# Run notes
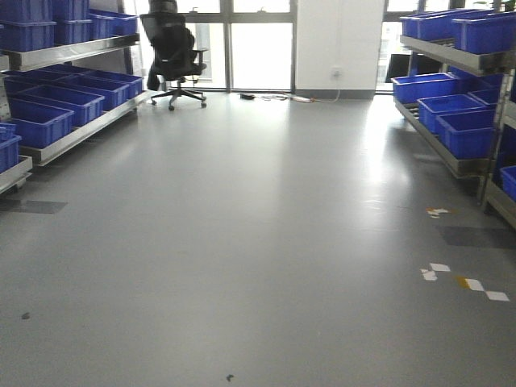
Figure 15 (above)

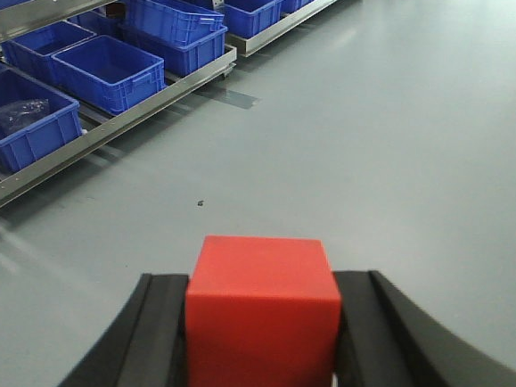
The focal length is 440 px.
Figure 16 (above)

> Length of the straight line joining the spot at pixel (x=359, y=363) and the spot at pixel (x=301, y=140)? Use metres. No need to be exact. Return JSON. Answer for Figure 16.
{"value_m": 2.0}
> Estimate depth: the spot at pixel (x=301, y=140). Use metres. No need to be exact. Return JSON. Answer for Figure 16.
{"value_m": 2.1}
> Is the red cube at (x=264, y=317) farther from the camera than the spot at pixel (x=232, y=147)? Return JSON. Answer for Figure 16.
{"value": false}
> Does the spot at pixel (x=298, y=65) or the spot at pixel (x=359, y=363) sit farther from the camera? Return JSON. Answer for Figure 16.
{"value": "spot at pixel (x=298, y=65)"}
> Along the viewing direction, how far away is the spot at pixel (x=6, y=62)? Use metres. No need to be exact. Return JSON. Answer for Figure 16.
{"value_m": 2.3}
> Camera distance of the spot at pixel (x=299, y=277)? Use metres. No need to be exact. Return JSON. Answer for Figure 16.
{"value_m": 0.1}
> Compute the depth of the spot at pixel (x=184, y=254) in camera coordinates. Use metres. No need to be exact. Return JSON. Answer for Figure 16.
{"value_m": 1.6}
